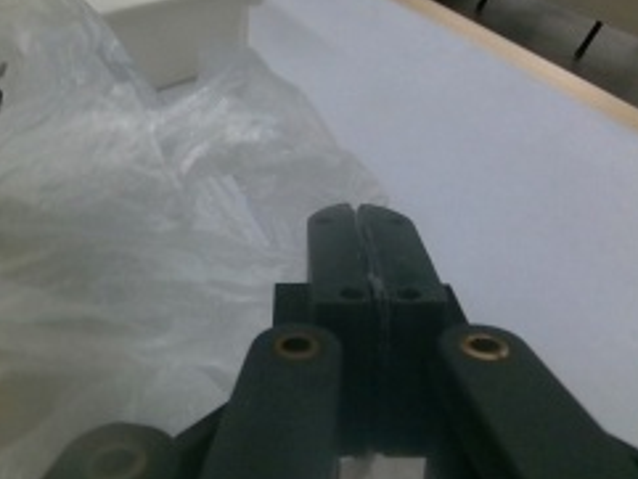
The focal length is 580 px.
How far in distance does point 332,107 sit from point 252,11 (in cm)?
18.2

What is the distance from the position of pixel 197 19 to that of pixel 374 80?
0.15 meters

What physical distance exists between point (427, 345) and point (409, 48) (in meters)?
0.48

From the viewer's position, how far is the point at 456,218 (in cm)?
37.1

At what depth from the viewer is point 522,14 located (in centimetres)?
201.2

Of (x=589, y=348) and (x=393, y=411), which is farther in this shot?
(x=589, y=348)

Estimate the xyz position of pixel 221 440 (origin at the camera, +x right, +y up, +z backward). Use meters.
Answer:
(-0.009, -0.019, -0.056)

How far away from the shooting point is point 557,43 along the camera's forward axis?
1.88 m

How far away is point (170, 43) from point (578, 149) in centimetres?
31.8

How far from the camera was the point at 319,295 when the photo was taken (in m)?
0.08

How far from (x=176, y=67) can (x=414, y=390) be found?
0.43 metres

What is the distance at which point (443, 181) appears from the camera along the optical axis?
396 mm

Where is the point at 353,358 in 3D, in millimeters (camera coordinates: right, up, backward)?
(5, -17, -82)

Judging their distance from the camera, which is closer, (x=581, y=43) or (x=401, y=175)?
(x=401, y=175)

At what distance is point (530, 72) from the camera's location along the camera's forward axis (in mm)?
497

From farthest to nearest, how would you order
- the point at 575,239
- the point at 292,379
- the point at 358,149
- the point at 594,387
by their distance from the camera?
the point at 358,149, the point at 575,239, the point at 594,387, the point at 292,379

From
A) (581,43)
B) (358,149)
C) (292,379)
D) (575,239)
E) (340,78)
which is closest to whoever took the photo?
(292,379)

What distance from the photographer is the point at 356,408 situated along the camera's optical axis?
0.08 m

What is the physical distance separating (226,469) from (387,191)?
34.5 cm

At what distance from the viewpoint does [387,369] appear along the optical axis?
0.08 m

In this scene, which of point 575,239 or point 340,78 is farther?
point 340,78

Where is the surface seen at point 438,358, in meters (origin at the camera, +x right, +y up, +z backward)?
(0.014, -0.014, -0.071)

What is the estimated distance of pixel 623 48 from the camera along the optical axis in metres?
1.85
